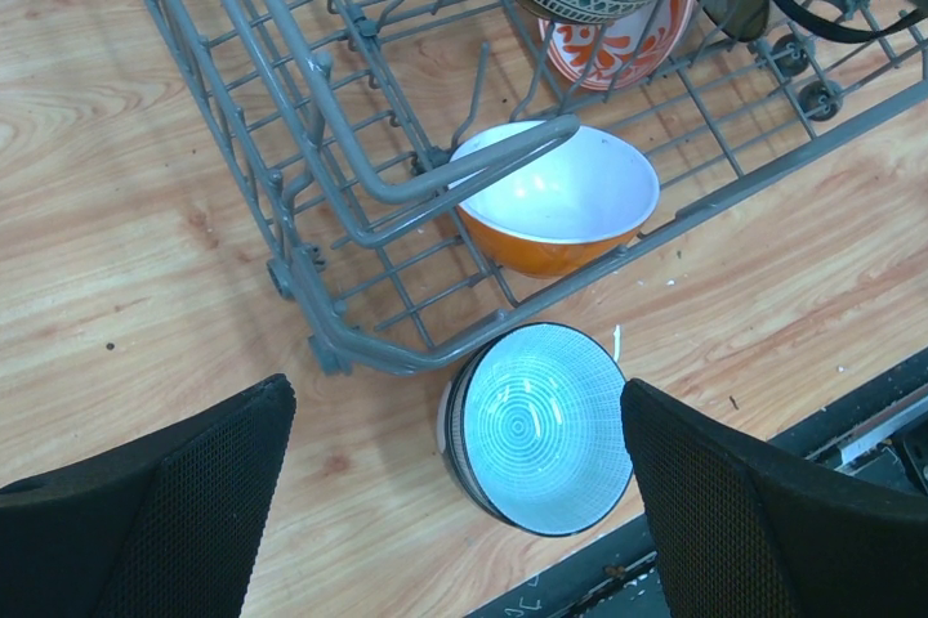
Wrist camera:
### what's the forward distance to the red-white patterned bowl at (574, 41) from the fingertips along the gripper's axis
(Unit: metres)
0.335 m

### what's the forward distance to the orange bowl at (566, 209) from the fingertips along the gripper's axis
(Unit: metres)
0.171 m

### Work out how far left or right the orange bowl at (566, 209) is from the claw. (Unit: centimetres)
right by 6.0 cm

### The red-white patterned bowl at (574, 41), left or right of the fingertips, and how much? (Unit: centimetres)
right by 8.0 cm

